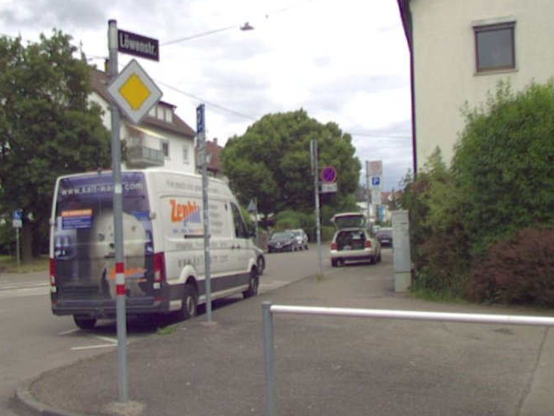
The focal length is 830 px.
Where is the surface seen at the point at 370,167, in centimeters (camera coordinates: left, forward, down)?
(-389, 3666, -167)

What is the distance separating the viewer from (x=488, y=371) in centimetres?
883

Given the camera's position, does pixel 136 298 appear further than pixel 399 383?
Yes

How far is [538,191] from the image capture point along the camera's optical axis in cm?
1373

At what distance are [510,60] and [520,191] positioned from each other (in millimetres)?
12897

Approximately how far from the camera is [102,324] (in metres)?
12.1

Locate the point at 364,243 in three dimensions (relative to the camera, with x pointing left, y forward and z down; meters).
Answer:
(-3.33, 33.14, 1.37)

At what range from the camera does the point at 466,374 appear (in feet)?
28.4

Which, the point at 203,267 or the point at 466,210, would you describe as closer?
the point at 203,267

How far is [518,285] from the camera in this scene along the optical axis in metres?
13.6

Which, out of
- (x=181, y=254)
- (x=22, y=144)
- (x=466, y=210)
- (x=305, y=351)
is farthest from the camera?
(x=22, y=144)

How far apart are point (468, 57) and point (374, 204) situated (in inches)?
606

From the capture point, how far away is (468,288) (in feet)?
49.3

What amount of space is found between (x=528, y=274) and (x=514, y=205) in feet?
3.85

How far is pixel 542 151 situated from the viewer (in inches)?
536

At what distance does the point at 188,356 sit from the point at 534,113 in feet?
23.7

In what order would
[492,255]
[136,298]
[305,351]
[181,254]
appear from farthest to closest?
1. [492,255]
2. [181,254]
3. [136,298]
4. [305,351]

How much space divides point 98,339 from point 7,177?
27366 mm

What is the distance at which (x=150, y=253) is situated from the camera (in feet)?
39.9

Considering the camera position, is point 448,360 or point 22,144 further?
point 22,144

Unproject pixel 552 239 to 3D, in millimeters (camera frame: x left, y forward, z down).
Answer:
(-4161, 13303, 476)

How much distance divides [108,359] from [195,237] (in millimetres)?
3343

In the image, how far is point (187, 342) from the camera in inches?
456
